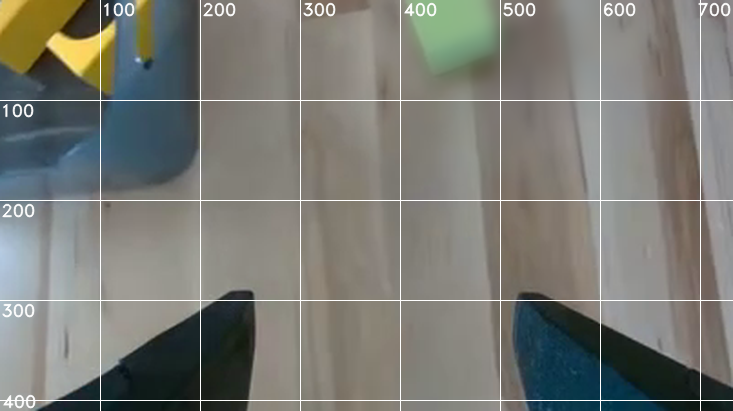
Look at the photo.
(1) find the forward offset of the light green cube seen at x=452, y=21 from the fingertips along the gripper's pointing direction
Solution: roughly 16 cm
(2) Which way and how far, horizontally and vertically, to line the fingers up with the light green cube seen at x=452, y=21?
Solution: right: 4 cm; up: 5 cm
